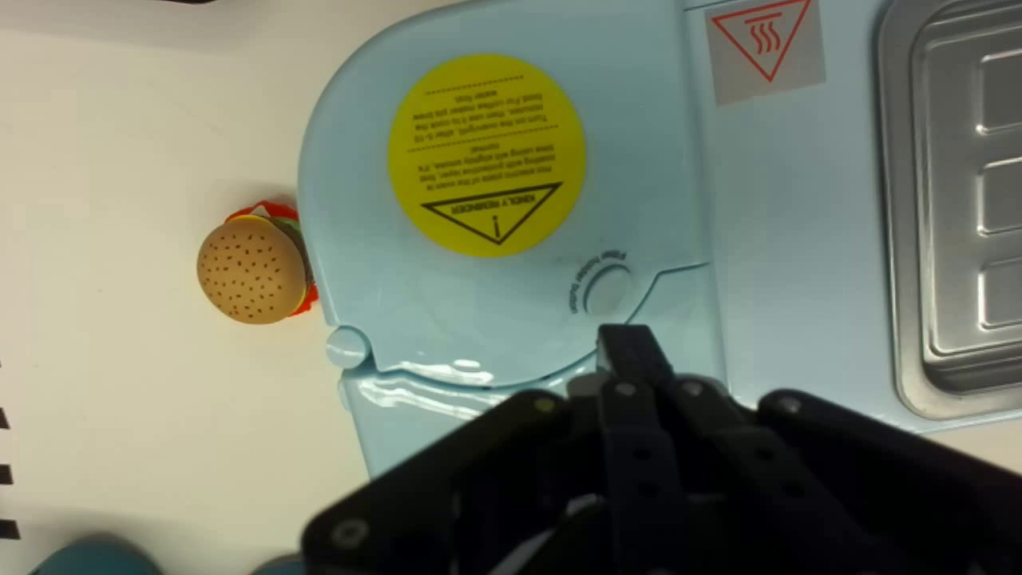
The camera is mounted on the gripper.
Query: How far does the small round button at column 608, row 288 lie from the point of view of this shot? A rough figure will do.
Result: Depth: 20 cm.
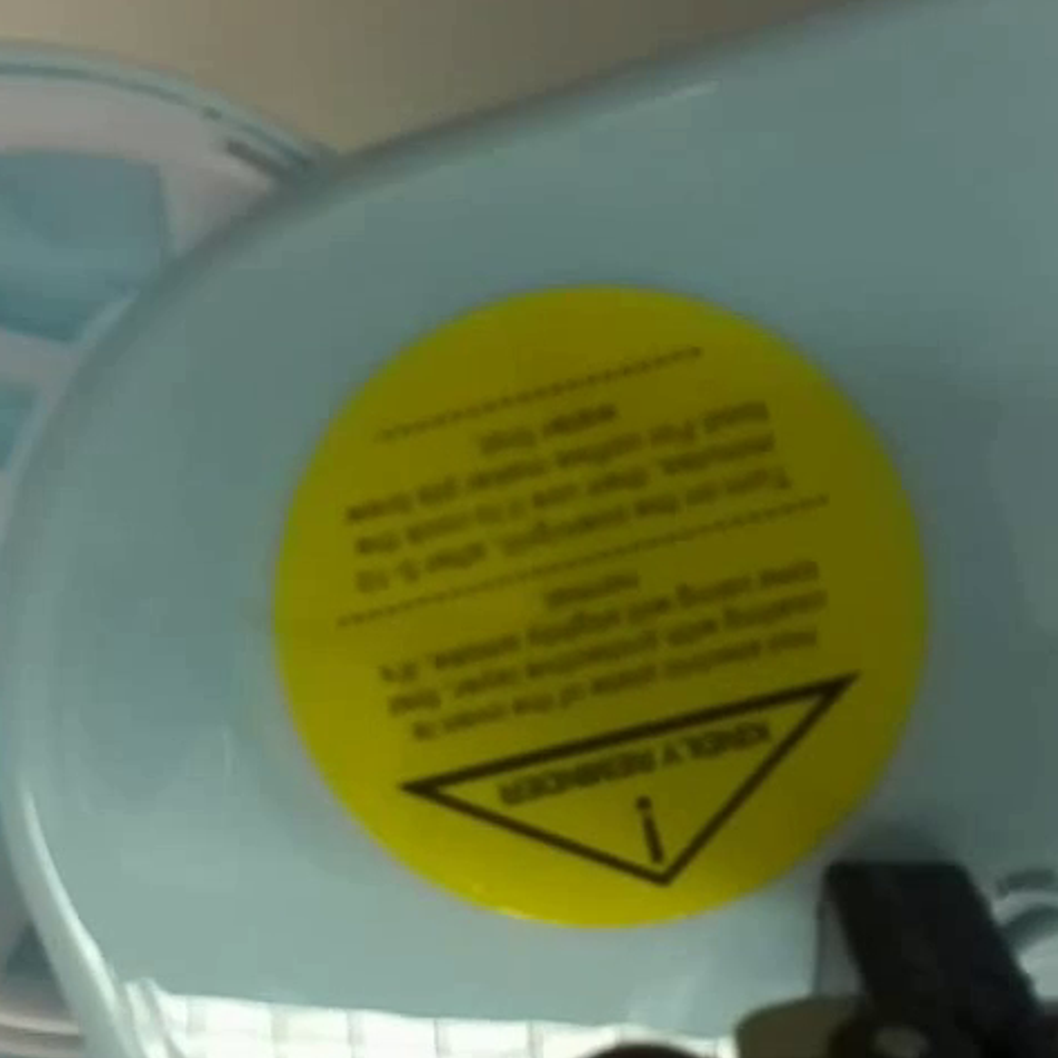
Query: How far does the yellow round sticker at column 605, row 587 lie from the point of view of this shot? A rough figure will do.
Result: Depth: 16 cm.
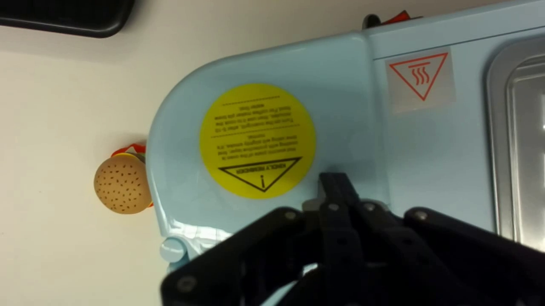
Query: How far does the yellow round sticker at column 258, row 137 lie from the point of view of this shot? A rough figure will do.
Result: Depth: 17 cm.
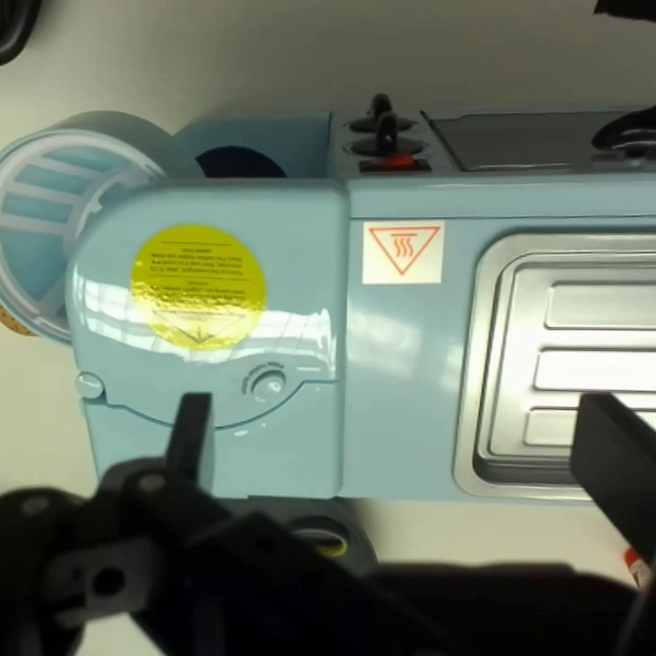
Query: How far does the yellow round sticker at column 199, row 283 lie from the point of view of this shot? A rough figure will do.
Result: Depth: 31 cm.
